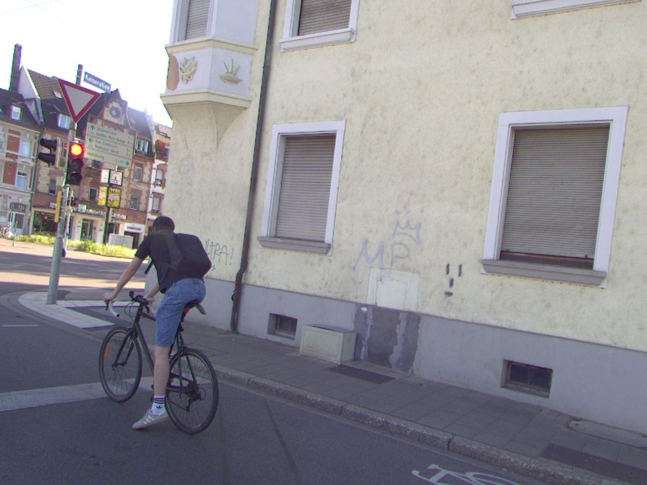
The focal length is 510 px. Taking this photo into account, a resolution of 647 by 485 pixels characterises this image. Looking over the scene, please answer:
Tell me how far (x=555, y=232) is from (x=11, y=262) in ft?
64.5

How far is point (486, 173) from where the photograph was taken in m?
6.77

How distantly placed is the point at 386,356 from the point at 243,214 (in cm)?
375

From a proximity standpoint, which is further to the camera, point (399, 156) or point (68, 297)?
point (68, 297)

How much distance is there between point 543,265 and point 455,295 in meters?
1.22

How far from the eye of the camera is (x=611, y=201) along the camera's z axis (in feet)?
19.2

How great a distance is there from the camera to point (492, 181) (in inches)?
265

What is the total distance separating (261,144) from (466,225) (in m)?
4.11

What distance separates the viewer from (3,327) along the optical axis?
26.0ft

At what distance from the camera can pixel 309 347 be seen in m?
7.62

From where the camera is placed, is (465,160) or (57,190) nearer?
(465,160)

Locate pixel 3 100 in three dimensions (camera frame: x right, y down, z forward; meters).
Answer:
(-33.70, -14.41, 57.63)

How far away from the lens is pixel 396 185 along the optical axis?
7.57m

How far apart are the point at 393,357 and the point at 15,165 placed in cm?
5933

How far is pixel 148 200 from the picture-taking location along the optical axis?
68.5 m

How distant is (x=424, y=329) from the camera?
7.02 metres

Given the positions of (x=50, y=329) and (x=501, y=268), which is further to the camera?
(x=50, y=329)

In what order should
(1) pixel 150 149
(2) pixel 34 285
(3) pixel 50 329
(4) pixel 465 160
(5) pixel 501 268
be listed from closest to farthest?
1. (5) pixel 501 268
2. (4) pixel 465 160
3. (3) pixel 50 329
4. (2) pixel 34 285
5. (1) pixel 150 149

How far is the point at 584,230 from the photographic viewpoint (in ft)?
20.2

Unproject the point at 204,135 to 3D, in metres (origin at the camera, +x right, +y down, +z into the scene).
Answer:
(-2.25, -1.97, 10.05)

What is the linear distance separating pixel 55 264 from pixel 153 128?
51946 millimetres

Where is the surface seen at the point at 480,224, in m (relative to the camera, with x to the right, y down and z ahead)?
(2.13, -0.23, 6.79)

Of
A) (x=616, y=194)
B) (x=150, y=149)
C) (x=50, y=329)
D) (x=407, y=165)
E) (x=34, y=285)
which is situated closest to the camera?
(x=616, y=194)
